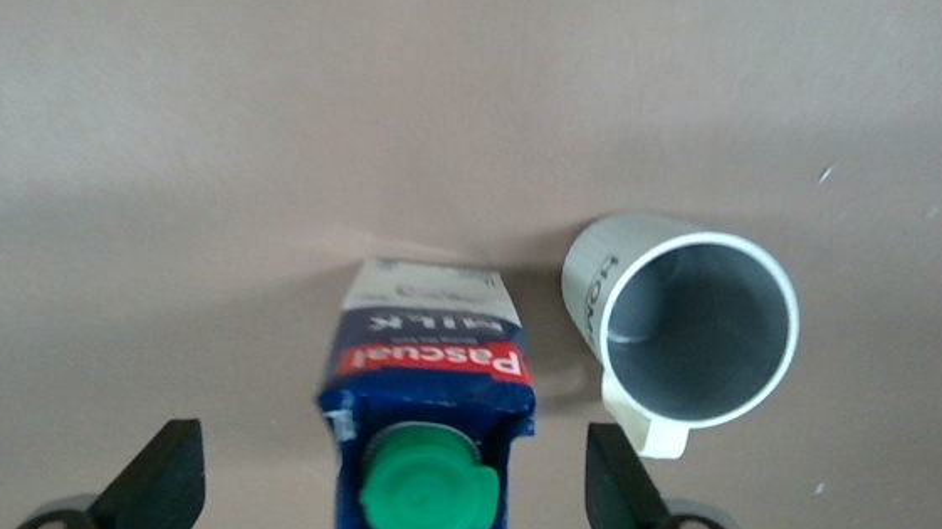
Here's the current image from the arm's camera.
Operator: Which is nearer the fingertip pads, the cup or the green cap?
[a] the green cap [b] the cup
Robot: a
